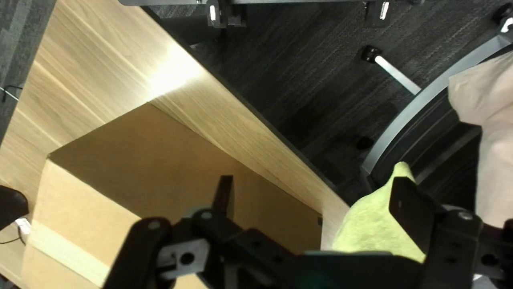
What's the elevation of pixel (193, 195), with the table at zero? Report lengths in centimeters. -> 16.8 centimetres
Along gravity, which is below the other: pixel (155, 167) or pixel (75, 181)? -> pixel (155, 167)
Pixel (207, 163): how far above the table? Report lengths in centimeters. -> 6.9 centimetres
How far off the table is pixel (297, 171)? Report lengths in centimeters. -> 0.0 centimetres
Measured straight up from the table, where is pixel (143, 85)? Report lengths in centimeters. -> 0.0 centimetres
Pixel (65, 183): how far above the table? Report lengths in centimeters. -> 26.5 centimetres
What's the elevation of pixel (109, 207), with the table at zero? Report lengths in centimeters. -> 26.5 centimetres
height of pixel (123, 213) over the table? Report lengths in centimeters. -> 26.5 centimetres
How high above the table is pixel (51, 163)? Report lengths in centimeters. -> 26.4 centimetres
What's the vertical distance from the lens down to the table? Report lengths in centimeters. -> 54.8 centimetres
